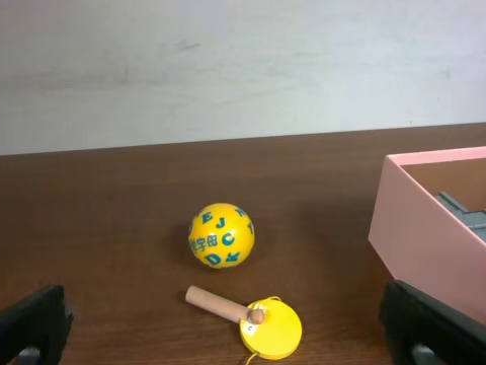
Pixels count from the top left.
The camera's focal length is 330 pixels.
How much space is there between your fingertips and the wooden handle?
~19.4 centimeters
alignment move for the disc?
right: 3.4 centimeters, down: 14.9 centimeters
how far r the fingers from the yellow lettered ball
~22.6 centimeters
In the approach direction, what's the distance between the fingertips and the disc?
~10.6 centimeters
